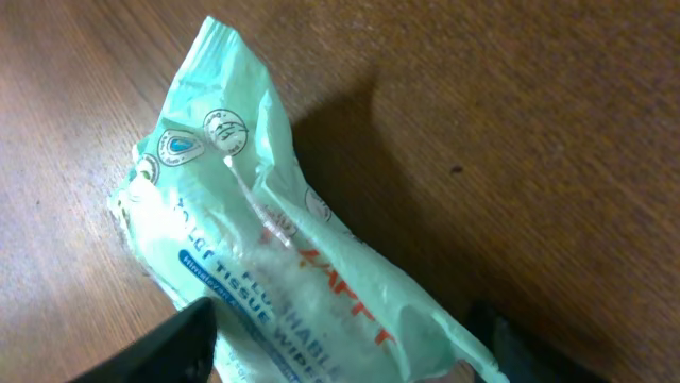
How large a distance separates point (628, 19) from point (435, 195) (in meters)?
0.070

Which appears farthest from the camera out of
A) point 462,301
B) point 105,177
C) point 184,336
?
point 105,177

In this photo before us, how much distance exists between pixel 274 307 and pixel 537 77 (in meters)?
0.098

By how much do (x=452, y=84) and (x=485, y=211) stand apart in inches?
1.61

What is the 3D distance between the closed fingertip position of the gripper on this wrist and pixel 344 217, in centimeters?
3.5

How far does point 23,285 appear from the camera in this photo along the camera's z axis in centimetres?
17.9

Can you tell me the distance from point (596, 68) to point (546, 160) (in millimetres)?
28

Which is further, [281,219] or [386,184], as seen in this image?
[386,184]

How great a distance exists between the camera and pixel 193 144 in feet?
0.319

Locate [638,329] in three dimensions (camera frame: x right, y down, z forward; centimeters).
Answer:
(7.6, 3.5, 8.6)

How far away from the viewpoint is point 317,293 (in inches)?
3.30

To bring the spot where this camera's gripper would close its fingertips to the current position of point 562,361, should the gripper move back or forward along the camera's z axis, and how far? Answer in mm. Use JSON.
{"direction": "back", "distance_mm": 33}

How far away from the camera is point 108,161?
0.164 m

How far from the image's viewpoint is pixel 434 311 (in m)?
0.078

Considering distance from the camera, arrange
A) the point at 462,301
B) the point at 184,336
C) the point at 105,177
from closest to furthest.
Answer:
the point at 184,336 < the point at 462,301 < the point at 105,177

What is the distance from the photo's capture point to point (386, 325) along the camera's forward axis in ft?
0.258

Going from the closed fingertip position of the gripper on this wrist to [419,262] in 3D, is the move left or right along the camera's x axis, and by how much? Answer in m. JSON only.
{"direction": "right", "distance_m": 0.026}

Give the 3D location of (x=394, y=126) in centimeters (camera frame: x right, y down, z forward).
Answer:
(1.9, -2.1, 11.5)

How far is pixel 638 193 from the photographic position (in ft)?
0.292

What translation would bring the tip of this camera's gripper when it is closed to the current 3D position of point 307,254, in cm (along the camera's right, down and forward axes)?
(-0.7, -1.9, -0.9)

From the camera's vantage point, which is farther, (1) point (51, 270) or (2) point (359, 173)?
(1) point (51, 270)

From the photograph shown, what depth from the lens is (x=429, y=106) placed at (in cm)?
11.1

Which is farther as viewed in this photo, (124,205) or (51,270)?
(51,270)

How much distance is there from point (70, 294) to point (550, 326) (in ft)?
0.660

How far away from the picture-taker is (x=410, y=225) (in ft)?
0.359

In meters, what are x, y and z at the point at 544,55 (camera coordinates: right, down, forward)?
(0.061, -0.039, 0.100)

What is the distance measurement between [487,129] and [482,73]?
0.018 m
